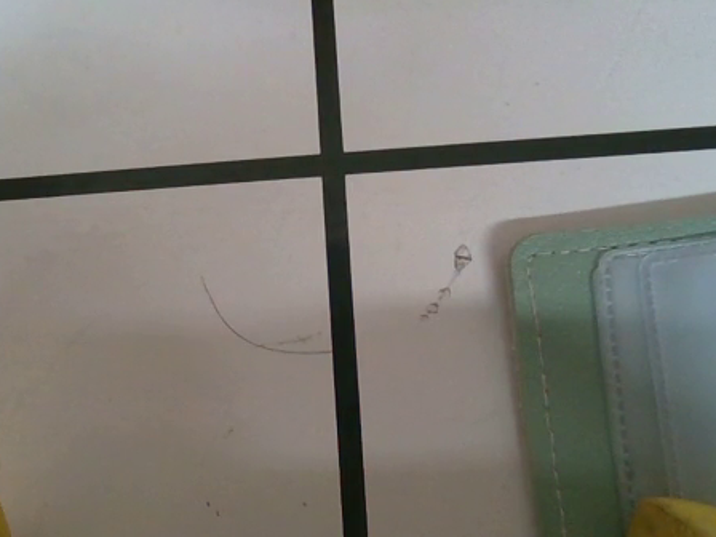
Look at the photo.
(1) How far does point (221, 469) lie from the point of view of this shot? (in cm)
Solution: Roughly 10.0cm.
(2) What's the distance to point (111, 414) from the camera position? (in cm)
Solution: Estimated at 10.1cm.
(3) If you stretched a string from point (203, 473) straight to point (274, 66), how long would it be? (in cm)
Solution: ~7.1cm
